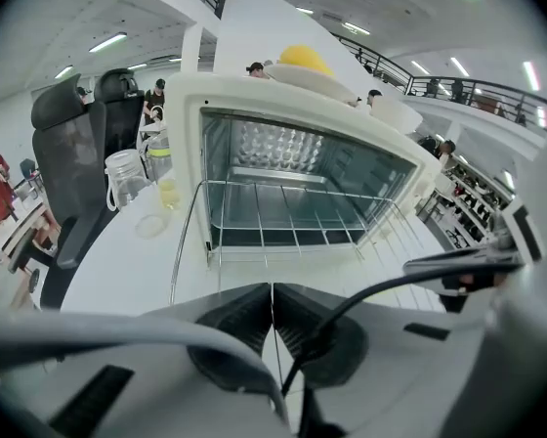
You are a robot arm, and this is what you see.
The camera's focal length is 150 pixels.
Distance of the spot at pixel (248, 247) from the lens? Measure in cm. around 26.8 cm
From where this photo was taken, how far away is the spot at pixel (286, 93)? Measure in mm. around 96 mm
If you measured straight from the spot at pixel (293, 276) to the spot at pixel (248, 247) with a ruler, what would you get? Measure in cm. around 9.6 cm
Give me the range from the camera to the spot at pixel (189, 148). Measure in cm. around 11.6 cm
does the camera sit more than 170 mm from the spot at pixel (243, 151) yes
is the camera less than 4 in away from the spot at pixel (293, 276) no
